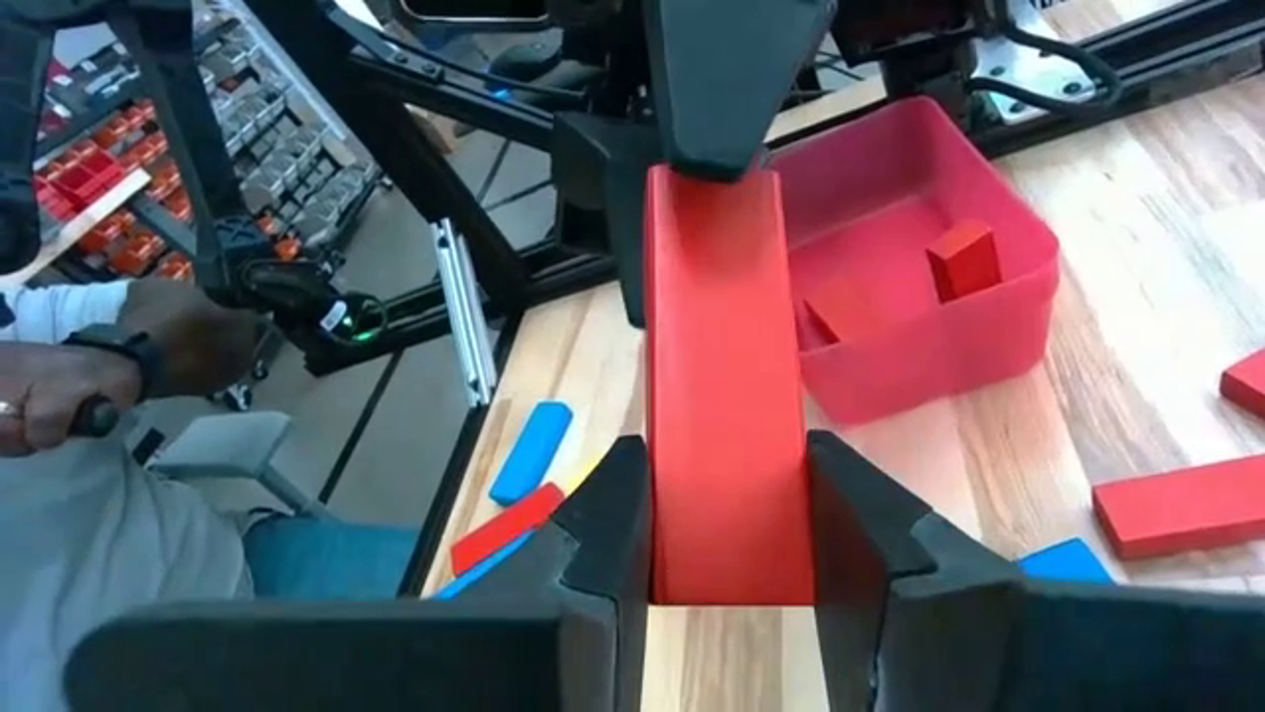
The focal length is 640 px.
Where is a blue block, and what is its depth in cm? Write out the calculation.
Position in the image: (524, 467)
Opposite edges: (506, 505), (557, 403)
Size in the image = √((557 - 506)² + (505 - 403)²) = 114 px
True size ≈ 7.7 cm
Distance from the camera = focal length × true size / size in the image = 640 × 7.7 / 114 = 43.2 cm
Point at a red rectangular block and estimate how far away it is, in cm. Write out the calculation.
Position in the image: (963, 250)
Opposite edges: (931, 268), (996, 251)
Size in the image = √((996 - 931)² + (268 - 251)²) = 67 px
True size ≈ 3.0 cm
Distance from the camera = focal length × true size / size in the image = 640 × 3.0 / 67 = 28.7 cm
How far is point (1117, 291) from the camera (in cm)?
31.2
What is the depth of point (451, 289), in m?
0.512
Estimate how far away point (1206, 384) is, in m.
0.264
